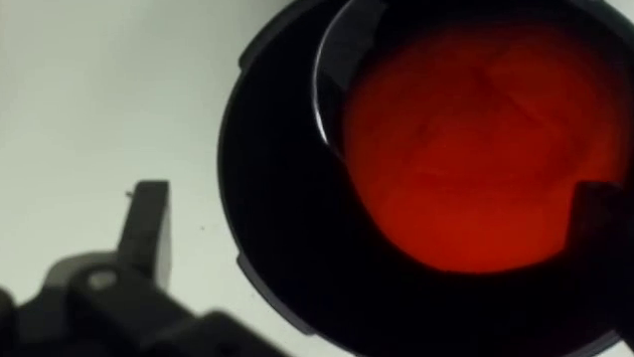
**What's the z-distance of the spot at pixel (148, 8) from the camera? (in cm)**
approx. 26.6 cm

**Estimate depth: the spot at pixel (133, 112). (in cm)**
approx. 28.7 cm

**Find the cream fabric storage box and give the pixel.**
cream fabric storage box not visible

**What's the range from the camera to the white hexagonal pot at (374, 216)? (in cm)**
white hexagonal pot not visible

